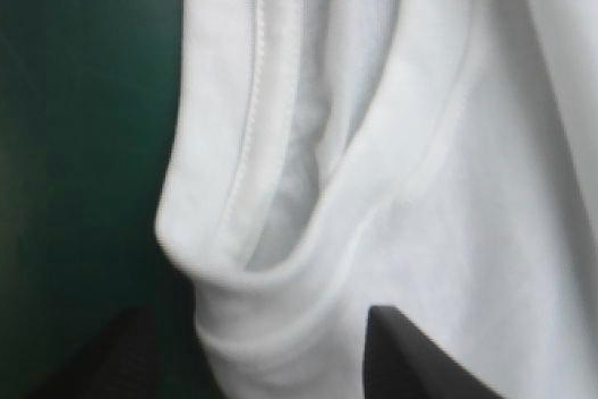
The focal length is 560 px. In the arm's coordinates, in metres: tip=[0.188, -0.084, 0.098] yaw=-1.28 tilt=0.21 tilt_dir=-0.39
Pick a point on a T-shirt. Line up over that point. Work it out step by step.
T-shirt: pixel (275, 239)
Spot straight below the gripper: (257, 317)
Gap right in the picture ≈ 0.006 m
Gap up in the picture ≈ 0.017 m
Picture right, in the arm's axes = (cos(yaw), sin(yaw)) = (cos(-1.28), sin(-1.28)) = (0.287, -0.958)
Picture up, in the arm's axes = (-sin(yaw), cos(yaw)) = (0.958, 0.287)
Move = gap right · picture right + gap up · picture up = 0.006 · (0.287, -0.958) + 0.017 · (0.958, 0.287) = (0.018, -0.001) m
New position = tip + move = (0.188, -0.084) + (0.018, -0.001) = (0.206, -0.085) m
Distance to move = √(0.018² + (-0.001)²) = 0.018 m
Lined up before the move (within 0.02 m)? 0.018 < 0.02, so yes
